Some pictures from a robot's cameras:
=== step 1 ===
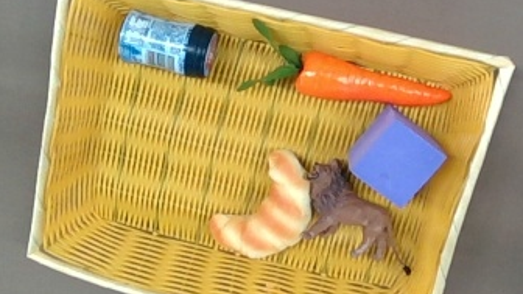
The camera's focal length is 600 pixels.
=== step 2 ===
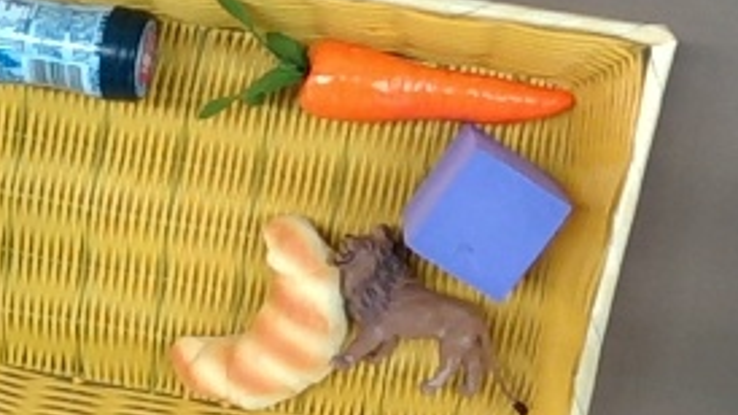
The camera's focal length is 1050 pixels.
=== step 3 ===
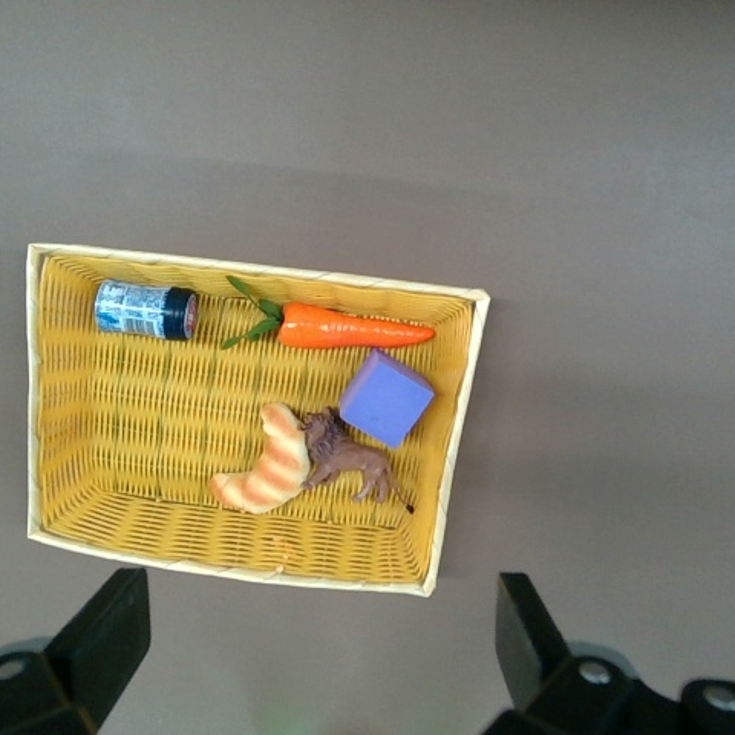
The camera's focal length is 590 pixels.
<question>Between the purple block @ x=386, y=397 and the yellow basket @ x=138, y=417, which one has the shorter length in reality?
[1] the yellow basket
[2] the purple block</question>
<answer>2</answer>
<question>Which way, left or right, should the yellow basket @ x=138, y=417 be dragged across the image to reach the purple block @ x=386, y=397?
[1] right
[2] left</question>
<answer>1</answer>
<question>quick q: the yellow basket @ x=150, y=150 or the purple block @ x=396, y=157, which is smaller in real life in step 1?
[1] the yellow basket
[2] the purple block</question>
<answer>2</answer>
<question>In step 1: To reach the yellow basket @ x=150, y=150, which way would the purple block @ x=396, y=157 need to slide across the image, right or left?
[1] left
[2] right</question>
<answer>1</answer>
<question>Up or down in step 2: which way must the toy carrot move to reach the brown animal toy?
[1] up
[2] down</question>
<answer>2</answer>
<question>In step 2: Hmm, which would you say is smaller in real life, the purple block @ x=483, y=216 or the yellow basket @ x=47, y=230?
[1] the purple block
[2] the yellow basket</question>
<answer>1</answer>
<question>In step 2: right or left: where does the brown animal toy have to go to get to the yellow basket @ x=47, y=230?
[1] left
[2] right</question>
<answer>1</answer>
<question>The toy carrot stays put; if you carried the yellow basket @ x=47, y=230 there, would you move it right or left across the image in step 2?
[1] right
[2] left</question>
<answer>1</answer>
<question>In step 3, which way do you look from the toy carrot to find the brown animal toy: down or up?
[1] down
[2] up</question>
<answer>1</answer>
